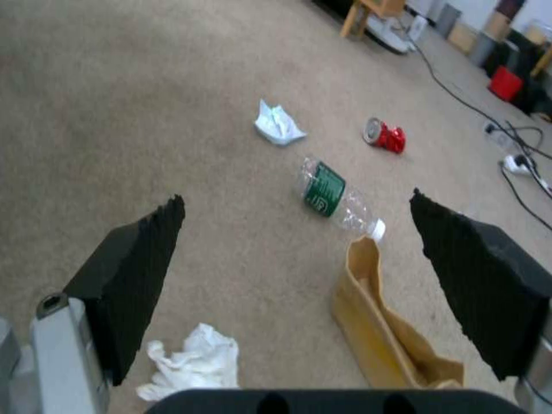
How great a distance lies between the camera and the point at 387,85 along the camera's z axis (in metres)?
1.184

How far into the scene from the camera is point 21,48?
1.500ft

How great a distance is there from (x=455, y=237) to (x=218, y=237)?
12.99 inches

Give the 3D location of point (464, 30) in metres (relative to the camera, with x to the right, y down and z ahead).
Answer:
(2.125, -1.511, 3.180)

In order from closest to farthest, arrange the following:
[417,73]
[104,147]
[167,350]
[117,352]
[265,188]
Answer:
[117,352] < [167,350] < [104,147] < [265,188] < [417,73]

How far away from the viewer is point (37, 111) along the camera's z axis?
1.292ft

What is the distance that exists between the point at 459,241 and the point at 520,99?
301.7cm

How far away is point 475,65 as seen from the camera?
2837mm

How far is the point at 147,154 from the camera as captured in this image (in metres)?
0.429

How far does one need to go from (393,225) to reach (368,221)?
103mm

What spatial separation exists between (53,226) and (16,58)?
28.0 centimetres

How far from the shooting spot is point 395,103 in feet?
3.528

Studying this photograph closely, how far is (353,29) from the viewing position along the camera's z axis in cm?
146.2

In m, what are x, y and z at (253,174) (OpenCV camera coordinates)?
(-0.043, -0.044, 0.499)

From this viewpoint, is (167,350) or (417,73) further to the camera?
(417,73)

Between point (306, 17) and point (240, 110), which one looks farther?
point (306, 17)

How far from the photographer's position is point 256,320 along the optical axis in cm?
34.2

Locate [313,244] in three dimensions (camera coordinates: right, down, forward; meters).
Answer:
(0.057, 0.045, 0.454)

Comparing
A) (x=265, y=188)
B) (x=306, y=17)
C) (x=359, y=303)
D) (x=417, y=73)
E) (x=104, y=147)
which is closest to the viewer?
(x=359, y=303)

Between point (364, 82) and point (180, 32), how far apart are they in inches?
26.97

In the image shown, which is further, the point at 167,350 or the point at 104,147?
the point at 104,147

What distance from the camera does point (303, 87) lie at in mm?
814

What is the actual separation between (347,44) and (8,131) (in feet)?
4.262
